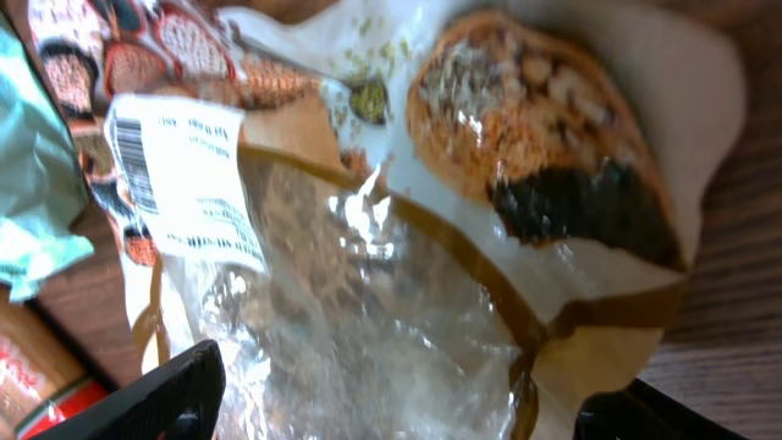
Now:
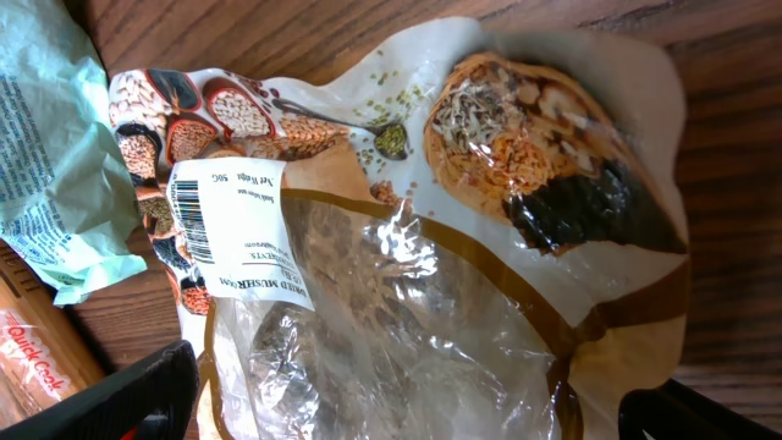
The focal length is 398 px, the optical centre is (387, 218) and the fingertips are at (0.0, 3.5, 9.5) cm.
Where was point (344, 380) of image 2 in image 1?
[298, 347]
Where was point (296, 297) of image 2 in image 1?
[250, 260]
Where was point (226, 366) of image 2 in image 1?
[174, 322]
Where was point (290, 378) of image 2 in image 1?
[241, 341]
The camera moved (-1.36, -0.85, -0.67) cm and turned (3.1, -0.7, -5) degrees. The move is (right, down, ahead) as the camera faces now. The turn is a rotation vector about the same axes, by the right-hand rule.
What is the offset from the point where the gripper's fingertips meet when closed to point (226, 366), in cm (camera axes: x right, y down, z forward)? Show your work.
Same point in image 1: (174, 322)
Lens distortion: small
Without the rotation = (174, 322) rotated by (-3.1, 0.7, 5) degrees = (168, 326)
Parallax in x = 168 - 226 = -58 px
Pixels from centre = 168 - 387 = -219 px
Depth = (focal length · move right - pixels from centre · move ahead) / parallax = (398 · (-1.36) - (-219) · (-0.67)) / (-58) = (-541.28 - 146.73) / (-58) = -688.01 / (-58) = 11.9 cm
Right of the camera = (x - centre x) · depth / focal length = (226 - 387) · 11.9 / 398 = -4.8 cm
Down from the camera = (y - centre y) · depth / focal length = (366 - 218) · 11.9 / 398 = 4.4 cm
Offset = (right, down, depth) - fingertips = (-4.8, 4.4, 11.9) - (0.0, 3.5, 9.5) = (-4.8, 0.9, 2.4) cm
Is that point where the fingertips would close? no
